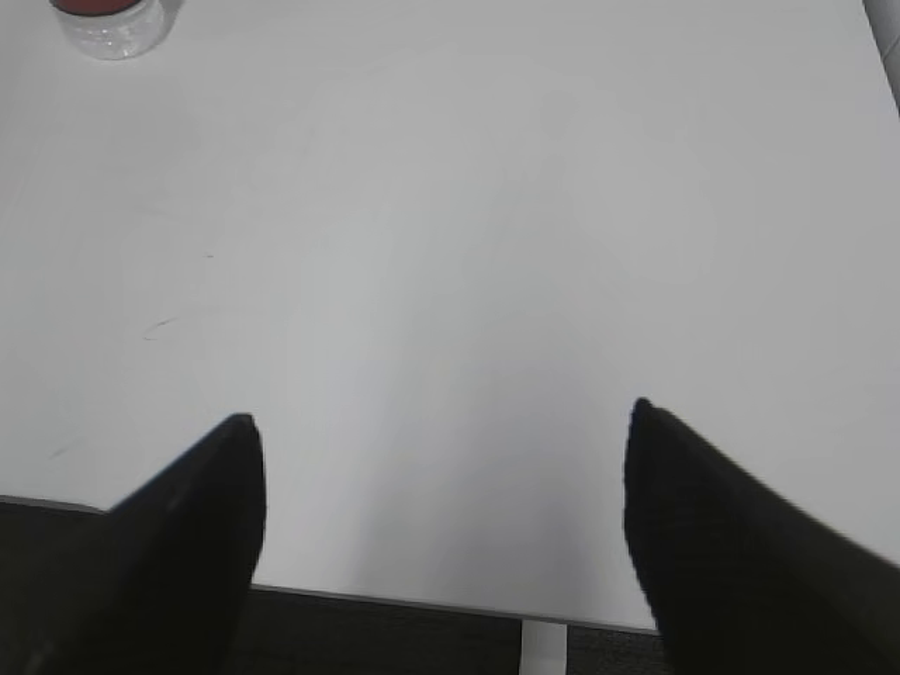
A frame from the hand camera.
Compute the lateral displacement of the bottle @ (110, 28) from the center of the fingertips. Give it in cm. 19.3 centimetres to the left
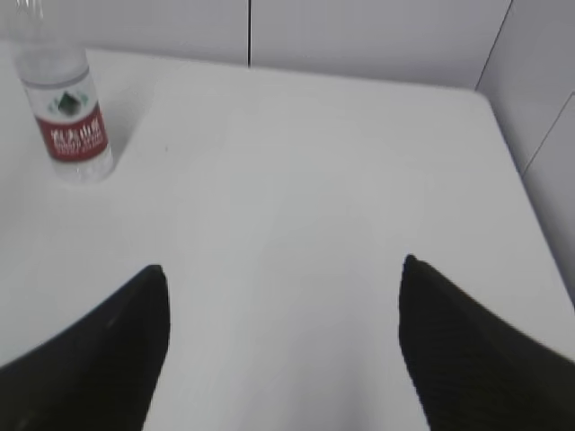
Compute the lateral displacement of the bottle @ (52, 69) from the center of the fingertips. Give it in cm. 20.1 centimetres to the left
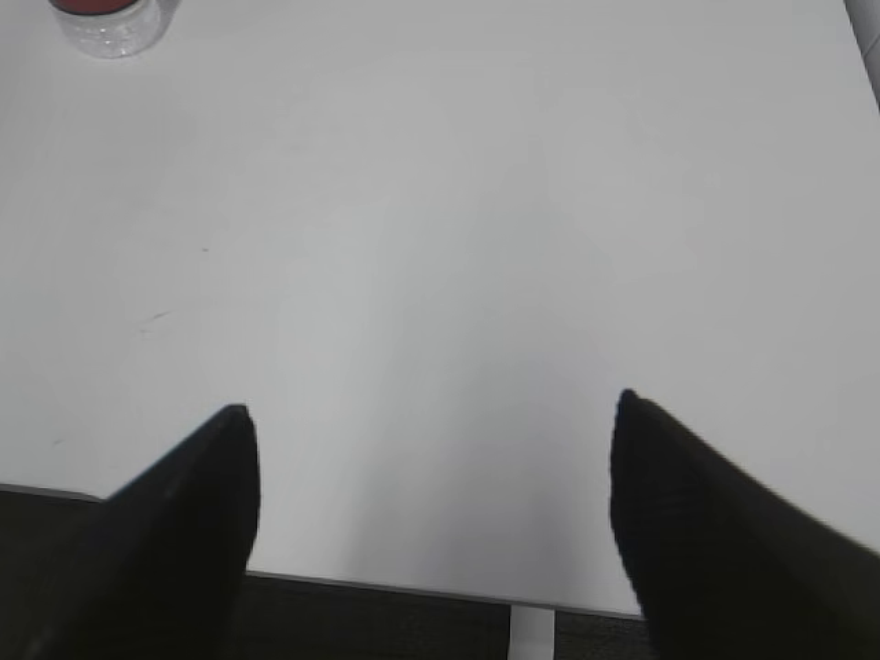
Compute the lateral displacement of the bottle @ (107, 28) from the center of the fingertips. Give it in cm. 19.5 centimetres to the left
